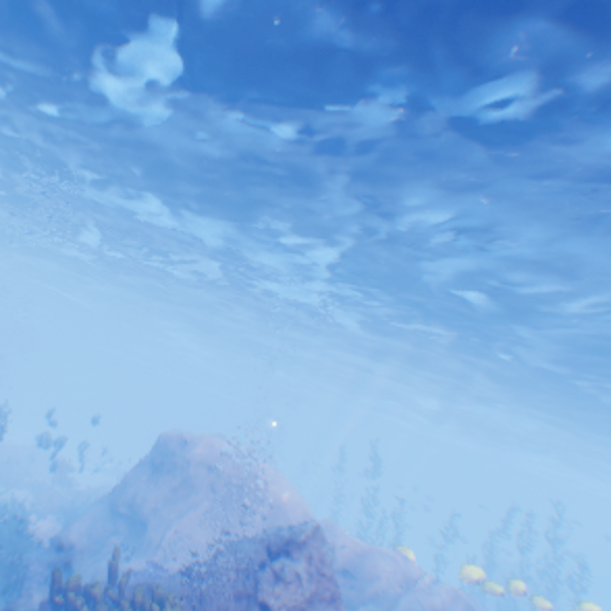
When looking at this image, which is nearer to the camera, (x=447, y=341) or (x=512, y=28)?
(x=512, y=28)

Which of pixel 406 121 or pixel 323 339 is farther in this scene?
pixel 323 339

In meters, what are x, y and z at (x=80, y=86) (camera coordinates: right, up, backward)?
(-5.89, 5.76, -16.20)

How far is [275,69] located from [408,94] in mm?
2631

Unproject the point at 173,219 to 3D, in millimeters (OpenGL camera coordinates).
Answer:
(-5215, 3407, -25198)

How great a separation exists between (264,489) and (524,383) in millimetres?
18001

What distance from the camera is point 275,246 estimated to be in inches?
974

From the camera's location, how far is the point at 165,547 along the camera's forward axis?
18.6 metres

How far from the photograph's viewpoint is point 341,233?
2147 cm

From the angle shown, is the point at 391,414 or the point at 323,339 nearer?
the point at 323,339

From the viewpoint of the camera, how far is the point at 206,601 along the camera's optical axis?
10.7 m

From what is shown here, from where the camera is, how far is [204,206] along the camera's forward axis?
22710mm

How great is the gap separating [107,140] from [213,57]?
7.23m

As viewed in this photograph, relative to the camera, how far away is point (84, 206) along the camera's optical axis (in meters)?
27.3

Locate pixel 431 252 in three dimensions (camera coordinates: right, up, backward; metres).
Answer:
(3.52, 1.68, -20.86)

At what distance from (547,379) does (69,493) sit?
855 inches

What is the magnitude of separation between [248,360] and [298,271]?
33.4 metres

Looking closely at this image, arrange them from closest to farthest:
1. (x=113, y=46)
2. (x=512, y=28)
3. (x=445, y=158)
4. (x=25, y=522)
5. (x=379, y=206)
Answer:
(x=512, y=28), (x=113, y=46), (x=445, y=158), (x=379, y=206), (x=25, y=522)

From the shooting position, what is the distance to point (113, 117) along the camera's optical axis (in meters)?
17.5

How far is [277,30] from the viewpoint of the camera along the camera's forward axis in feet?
39.3

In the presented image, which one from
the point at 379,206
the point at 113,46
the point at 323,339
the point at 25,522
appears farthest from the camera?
the point at 323,339

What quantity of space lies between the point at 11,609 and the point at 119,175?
1433 centimetres

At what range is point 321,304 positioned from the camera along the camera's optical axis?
31.3 m
